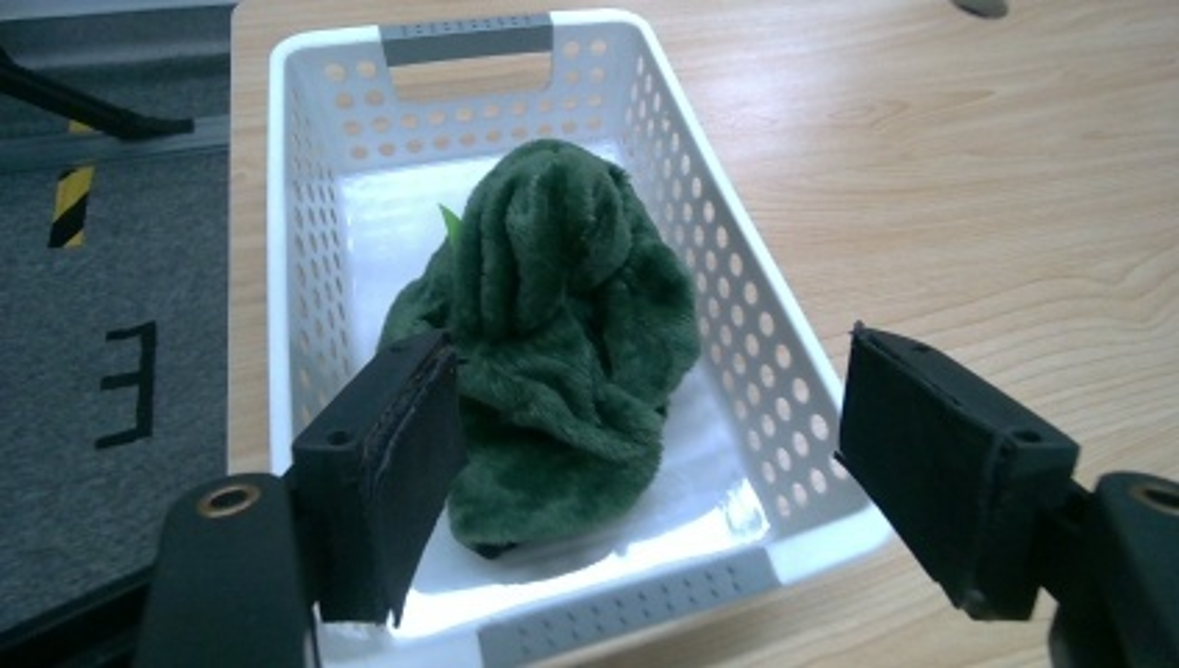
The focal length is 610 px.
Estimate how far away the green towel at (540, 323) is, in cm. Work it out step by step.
True size ≈ 12.2 cm
Endpoints: (486, 180), (613, 516)
Size in the image = √((613 − 486)² + (516 − 180)²) = 359 px
Distance = focal length × true size ÷ size in the image = 610 × 12.2 ÷ 359 = 20.7 cm
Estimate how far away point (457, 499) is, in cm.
20.3
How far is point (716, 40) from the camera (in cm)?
41.8
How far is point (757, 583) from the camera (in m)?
0.163
